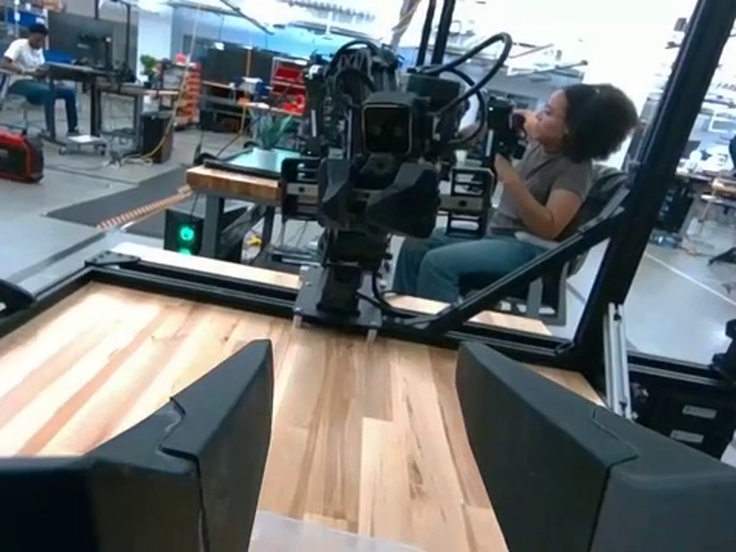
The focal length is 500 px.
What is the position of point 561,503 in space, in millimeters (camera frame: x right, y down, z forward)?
(26, 31, 69)

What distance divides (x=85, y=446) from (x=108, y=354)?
0.15 m

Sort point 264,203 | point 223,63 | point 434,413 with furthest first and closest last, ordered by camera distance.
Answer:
point 223,63, point 264,203, point 434,413

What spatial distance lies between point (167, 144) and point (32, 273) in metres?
2.78

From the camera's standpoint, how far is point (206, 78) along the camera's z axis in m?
4.72

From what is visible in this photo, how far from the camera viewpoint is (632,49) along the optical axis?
13.347 feet

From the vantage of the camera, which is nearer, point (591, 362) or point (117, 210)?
point (591, 362)

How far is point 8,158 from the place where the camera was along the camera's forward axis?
369.3 cm

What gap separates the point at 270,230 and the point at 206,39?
9.765 ft

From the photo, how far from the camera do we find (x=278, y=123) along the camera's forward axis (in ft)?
6.57

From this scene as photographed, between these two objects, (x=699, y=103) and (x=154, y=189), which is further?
(x=154, y=189)

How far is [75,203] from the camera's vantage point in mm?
3560

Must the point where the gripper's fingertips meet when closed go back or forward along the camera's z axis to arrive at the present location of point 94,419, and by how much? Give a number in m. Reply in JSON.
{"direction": "forward", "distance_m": 0.325}

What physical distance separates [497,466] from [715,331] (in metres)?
3.65

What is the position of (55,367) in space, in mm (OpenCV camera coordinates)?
(-325, 95, 492)

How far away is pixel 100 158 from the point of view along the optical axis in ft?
15.82

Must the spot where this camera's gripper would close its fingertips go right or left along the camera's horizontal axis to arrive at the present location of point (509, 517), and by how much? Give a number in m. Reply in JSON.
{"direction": "right", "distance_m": 0.021}

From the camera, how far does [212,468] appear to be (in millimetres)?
64

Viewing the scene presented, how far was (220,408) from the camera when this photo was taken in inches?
2.81

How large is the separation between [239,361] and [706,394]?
2.653 feet

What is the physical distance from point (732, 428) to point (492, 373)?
32.46 inches

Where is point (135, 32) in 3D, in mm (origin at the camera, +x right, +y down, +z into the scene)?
(-2182, -2284, 4502)

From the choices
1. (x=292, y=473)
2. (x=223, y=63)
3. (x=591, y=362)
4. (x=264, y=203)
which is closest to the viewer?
(x=292, y=473)

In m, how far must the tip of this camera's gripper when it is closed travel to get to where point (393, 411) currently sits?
0.46

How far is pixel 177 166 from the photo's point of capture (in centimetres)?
498.8

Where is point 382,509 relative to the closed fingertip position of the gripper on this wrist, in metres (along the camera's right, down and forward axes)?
(0.009, 0.174, 0.300)

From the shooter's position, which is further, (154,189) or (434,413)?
(154,189)
